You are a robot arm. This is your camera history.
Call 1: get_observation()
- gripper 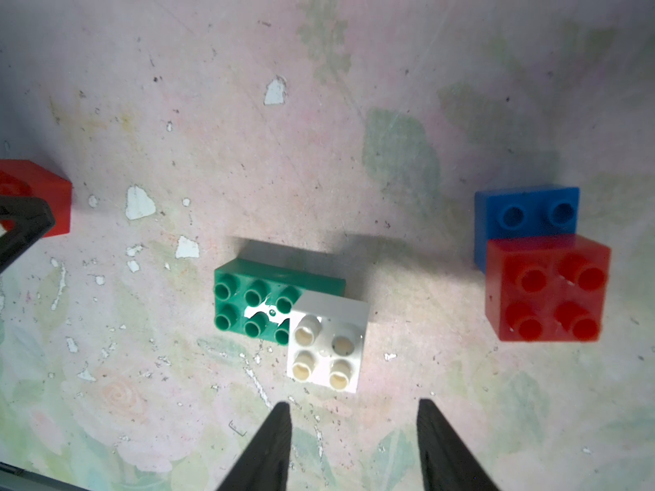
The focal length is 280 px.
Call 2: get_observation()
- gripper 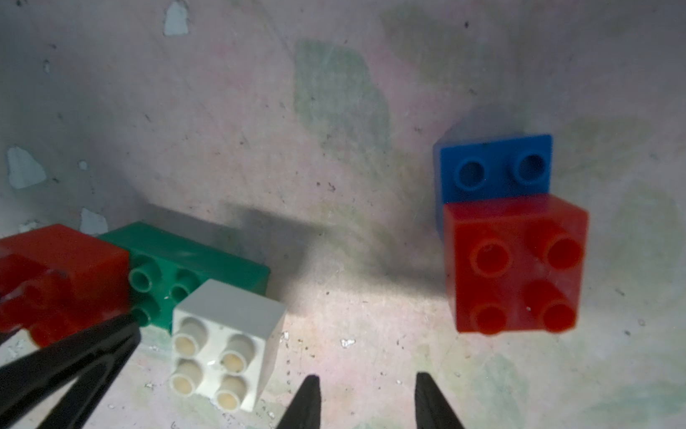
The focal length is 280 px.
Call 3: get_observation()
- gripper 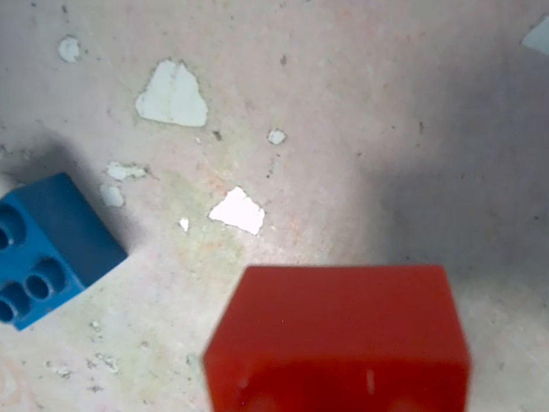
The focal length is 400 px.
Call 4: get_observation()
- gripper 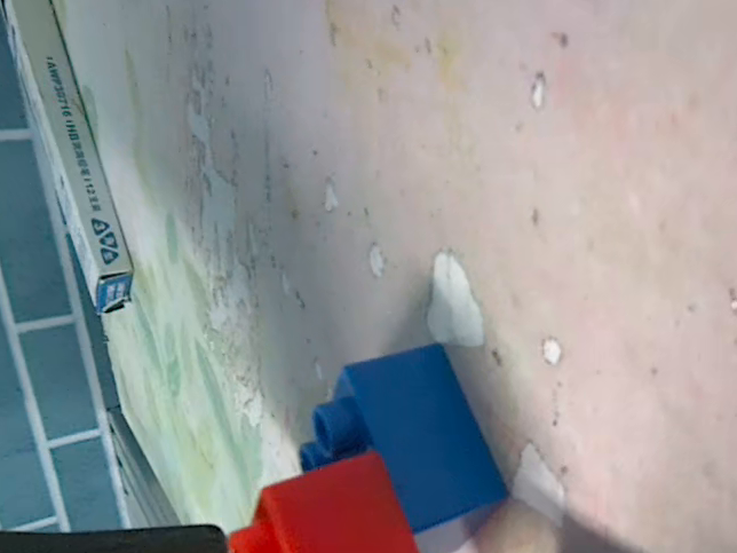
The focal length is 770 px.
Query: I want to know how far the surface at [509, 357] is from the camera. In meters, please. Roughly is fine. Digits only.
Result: 0.13
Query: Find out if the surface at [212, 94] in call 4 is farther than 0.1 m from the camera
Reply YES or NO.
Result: YES
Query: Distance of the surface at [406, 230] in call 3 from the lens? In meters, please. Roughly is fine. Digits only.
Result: 0.11
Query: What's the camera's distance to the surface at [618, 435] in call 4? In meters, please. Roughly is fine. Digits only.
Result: 0.10
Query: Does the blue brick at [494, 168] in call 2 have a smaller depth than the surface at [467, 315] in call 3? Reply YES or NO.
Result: YES
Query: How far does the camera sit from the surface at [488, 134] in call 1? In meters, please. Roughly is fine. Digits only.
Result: 0.11
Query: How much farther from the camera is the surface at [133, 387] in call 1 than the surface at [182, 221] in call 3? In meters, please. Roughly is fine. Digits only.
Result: 0.08
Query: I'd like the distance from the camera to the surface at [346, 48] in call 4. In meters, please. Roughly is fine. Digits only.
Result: 0.17
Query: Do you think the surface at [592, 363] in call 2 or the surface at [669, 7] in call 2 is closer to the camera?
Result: surface at [669, 7] in call 2
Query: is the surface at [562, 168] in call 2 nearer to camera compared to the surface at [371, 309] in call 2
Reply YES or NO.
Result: YES
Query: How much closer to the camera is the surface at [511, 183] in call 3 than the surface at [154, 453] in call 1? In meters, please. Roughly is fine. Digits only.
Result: 0.12
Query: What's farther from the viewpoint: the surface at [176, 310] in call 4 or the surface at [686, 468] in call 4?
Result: surface at [176, 310] in call 4
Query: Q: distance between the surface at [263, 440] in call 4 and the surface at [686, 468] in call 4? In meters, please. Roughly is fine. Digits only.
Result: 0.21
